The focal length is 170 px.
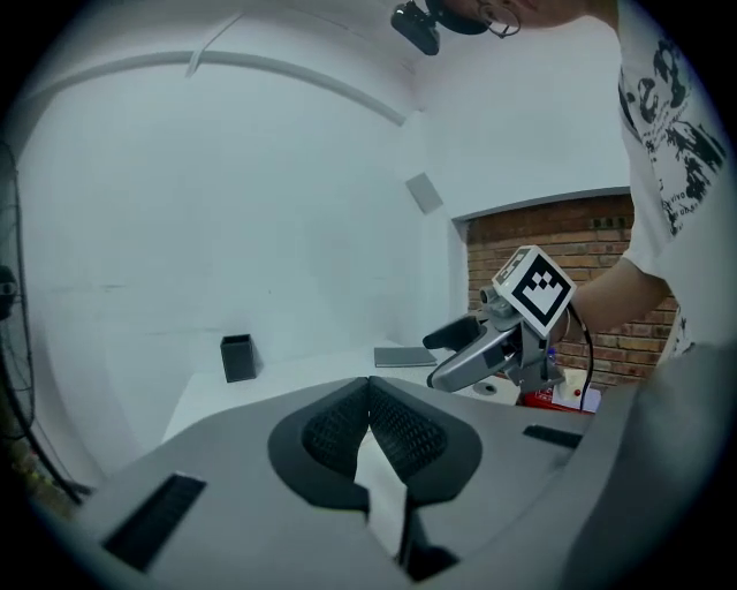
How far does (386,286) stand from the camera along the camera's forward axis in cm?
84.9

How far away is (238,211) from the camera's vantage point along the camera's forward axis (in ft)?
1.545

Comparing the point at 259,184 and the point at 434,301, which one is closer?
the point at 259,184

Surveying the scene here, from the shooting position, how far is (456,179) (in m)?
0.856

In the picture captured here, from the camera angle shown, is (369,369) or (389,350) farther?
(389,350)

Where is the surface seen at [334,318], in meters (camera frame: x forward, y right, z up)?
(0.689, -0.135, -0.097)

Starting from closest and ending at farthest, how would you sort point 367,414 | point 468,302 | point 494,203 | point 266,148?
point 367,414 < point 266,148 < point 494,203 < point 468,302

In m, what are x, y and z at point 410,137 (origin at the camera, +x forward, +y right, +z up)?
(0.891, 0.277, 1.026)

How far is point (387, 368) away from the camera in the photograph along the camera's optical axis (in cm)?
55.8

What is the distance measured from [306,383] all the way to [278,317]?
24.9 cm

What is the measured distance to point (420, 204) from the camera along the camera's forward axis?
1.001 meters

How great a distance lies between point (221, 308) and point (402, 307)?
0.799m

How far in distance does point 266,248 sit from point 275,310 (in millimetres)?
216

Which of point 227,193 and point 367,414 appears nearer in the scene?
point 367,414

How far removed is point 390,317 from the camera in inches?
34.35

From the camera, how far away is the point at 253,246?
51.0 centimetres

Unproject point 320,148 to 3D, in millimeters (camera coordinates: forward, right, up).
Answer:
(624, -210, 651)

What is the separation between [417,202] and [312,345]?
1007 mm

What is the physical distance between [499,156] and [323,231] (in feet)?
3.307

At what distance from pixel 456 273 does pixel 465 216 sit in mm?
342

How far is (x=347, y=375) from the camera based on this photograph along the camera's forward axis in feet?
1.670

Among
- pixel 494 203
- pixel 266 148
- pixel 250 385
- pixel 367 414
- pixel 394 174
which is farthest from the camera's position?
pixel 394 174

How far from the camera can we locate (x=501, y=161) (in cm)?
65.0
